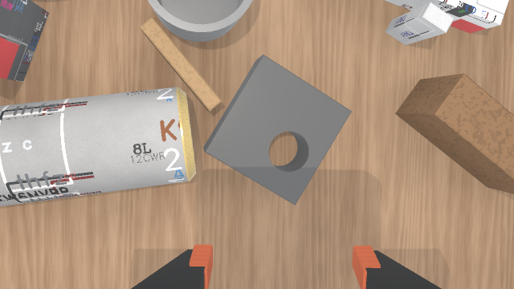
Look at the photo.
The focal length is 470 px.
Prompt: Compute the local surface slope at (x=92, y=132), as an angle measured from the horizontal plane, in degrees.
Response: 16

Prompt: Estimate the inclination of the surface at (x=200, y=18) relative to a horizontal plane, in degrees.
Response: 0

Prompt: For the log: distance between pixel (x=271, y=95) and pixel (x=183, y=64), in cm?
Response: 5.2

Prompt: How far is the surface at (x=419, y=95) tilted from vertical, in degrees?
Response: 0

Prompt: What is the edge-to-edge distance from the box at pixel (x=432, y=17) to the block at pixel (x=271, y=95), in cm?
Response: 6.0

